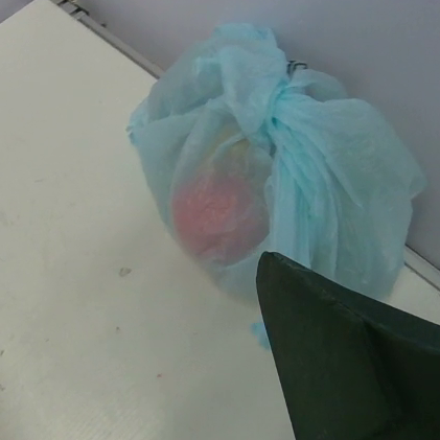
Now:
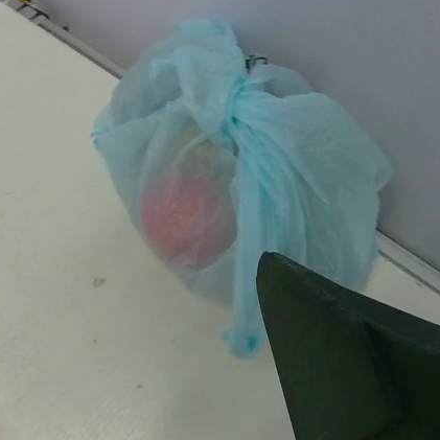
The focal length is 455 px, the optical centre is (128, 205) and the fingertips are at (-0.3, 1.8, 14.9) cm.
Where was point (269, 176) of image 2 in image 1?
[305, 176]
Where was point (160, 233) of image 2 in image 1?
[191, 227]
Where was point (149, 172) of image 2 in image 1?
[184, 168]
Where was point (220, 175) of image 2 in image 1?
[253, 174]
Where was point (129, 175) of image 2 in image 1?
[162, 169]
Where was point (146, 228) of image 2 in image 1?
[177, 221]
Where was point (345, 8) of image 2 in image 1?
[388, 18]
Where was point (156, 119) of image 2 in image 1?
[194, 116]
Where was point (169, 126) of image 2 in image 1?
[208, 124]
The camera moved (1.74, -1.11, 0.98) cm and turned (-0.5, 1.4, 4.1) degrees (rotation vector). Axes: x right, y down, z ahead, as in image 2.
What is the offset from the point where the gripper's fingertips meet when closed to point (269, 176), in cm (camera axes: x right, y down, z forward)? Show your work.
Same point in image 1: (305, 176)
Lens distortion: small
With the camera's turn undone = (305, 176) rotated by (0.5, -1.4, -4.1) degrees = (290, 160)
Shift in x = 290 - 269 = 21 px
Pixels from centre = 290 - 128 = 162 px
Depth = (focal length · move right - pixels from centre · move ahead) / shift = (455 · 1.74 - 162 · 0.98) / 21 = (791.7 - 158.76) / 21 = 632.94 / 21 = 30.1 cm
Right of the camera = (x - centre x) · depth / focal length = (269 - 128) · 30.1 / 455 = 9.3 cm
Down from the camera = (y - centre y) · depth / focal length = (176 - 205) · 30.1 / 455 = -1.9 cm
From the fingertips = (right, down, depth) - fingertips = (9.3, -1.9, 30.1) - (-0.3, 1.8, 14.9) = (9.6, -3.7, 15.2) cm
Would closing now pinch that exact spot? no
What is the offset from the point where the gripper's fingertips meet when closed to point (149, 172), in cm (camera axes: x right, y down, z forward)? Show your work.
Same point in image 1: (184, 168)
Lens distortion: small
With the camera's turn undone = (184, 168) rotated by (0.5, -1.4, -4.1) degrees = (170, 161)
Shift in x = 170 - 149 = 21 px
Pixels from centre = 170 - 128 = 42 px
Depth = (focal length · move right - pixels from centre · move ahead) / shift = (455 · 1.74 - 42 · 0.98) / 21 = (791.7 - 41.16) / 21 = 750.54 / 21 = 35.7 cm
Right of the camera = (x - centre x) · depth / focal length = (149 - 128) · 35.7 / 455 = 1.6 cm
Down from the camera = (y - centre y) · depth / focal length = (172 - 205) · 35.7 / 455 = -2.6 cm
From the fingertips = (right, down, depth) - fingertips = (1.6, -2.6, 35.7) - (-0.3, 1.8, 14.9) = (1.9, -4.4, 20.8) cm
Would closing now pinch that exact spot? no
